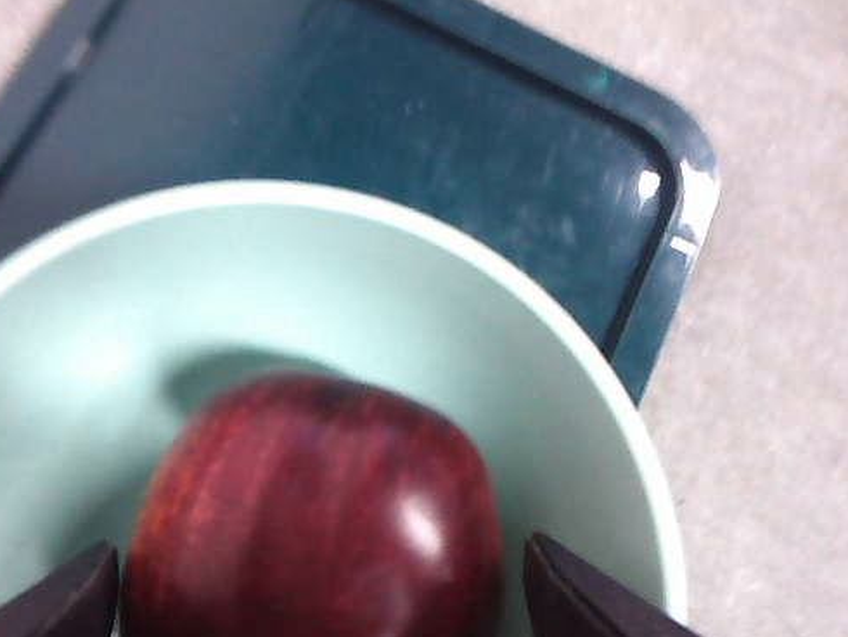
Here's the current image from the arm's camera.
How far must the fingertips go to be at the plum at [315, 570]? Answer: Close to 20 millimetres.
